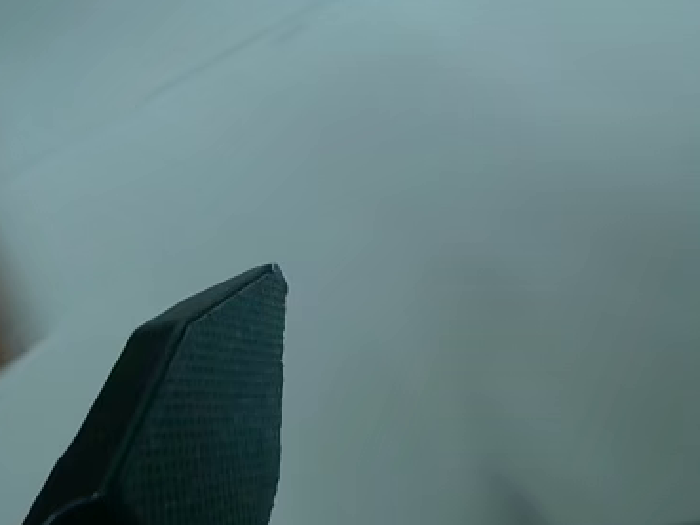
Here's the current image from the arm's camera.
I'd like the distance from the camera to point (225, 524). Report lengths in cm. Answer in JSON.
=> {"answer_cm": 8.2}
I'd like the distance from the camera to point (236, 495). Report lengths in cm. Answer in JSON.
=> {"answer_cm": 8.6}
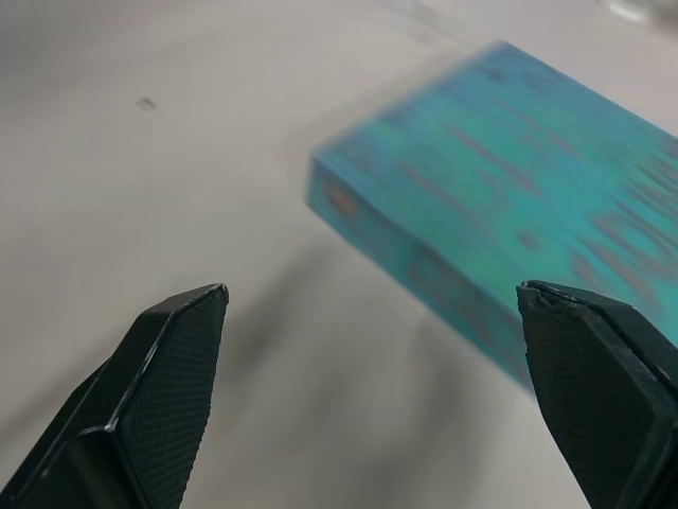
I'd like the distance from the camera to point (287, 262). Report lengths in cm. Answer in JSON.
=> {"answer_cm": 16.7}
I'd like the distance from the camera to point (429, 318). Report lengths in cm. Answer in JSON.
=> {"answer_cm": 16.2}
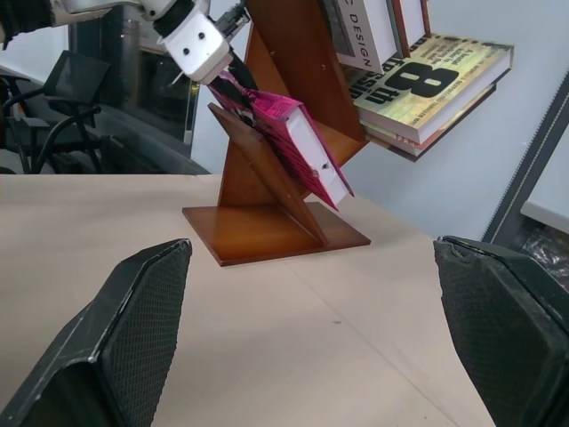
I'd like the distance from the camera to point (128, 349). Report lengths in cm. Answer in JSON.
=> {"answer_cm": 6.3}
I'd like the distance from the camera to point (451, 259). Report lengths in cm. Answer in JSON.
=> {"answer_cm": 8.9}
